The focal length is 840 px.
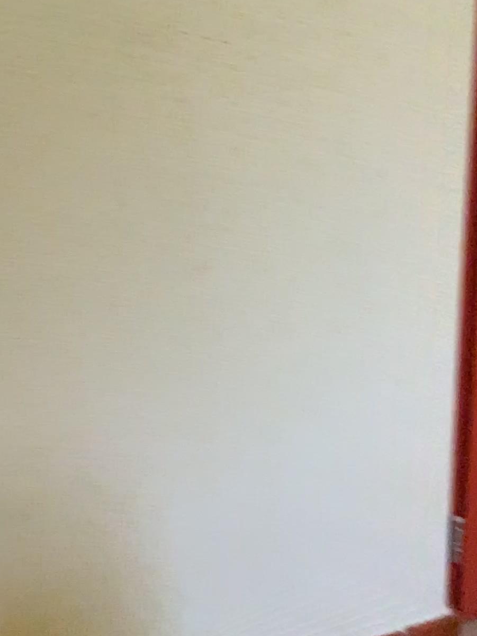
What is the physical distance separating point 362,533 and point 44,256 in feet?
2.76

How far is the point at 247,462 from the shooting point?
152 cm

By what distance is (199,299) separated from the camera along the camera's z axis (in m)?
1.37

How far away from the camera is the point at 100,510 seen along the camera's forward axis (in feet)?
4.87

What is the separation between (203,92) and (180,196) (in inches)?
6.3

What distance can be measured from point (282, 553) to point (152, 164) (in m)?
0.81

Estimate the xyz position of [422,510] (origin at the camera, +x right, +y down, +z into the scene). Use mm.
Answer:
(367, 383, 1684)

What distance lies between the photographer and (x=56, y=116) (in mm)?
1200

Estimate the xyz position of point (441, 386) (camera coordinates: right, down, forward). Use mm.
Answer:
(381, 129, 1569)

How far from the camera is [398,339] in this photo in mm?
1501

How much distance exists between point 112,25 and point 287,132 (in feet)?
1.00

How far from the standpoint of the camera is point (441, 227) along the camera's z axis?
1.43m

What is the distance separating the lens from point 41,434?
1397mm

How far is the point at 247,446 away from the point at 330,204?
1.51 ft

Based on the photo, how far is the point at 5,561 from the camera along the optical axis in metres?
1.48

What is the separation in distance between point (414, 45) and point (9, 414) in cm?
86

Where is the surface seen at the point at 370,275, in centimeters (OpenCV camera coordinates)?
(23, -7, 143)

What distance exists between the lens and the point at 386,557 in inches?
67.3
